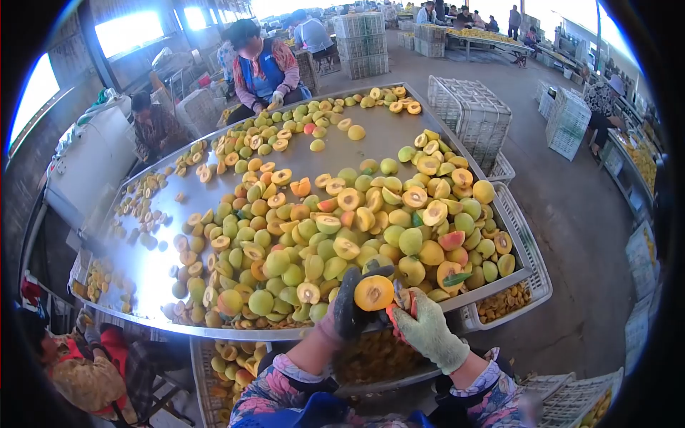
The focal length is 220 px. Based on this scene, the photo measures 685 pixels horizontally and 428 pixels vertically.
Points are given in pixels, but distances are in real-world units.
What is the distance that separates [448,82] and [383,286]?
94.0cm

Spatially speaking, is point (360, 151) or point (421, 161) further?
point (360, 151)

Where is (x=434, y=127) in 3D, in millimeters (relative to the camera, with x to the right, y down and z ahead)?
(387, -337, 761)

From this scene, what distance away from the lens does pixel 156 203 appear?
0.890m

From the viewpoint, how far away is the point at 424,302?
11.85 inches

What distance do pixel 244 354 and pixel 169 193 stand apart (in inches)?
34.84

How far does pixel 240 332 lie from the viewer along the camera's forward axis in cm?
41.4

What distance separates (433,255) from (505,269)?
8.63 inches

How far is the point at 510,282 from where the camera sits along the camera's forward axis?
364 millimetres

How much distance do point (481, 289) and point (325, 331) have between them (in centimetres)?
33.4

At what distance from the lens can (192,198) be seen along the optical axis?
2.820ft

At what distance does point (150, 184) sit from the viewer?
3.131 ft

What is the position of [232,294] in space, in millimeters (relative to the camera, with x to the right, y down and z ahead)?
(-244, 191, 439)

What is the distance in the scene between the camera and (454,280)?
39.6 centimetres

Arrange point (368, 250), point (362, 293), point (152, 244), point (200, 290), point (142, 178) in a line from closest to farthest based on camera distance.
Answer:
point (362, 293) → point (368, 250) → point (200, 290) → point (152, 244) → point (142, 178)

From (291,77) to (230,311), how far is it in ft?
4.117

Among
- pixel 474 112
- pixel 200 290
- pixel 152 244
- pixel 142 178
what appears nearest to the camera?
pixel 200 290

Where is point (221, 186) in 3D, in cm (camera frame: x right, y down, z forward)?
(-51.1, -11.1, 86.2)

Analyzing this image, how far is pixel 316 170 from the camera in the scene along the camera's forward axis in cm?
74.3

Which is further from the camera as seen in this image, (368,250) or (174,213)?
(174,213)

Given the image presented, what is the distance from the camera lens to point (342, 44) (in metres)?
1.927

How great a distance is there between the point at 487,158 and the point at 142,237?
5.693ft

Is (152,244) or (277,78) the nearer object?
(152,244)
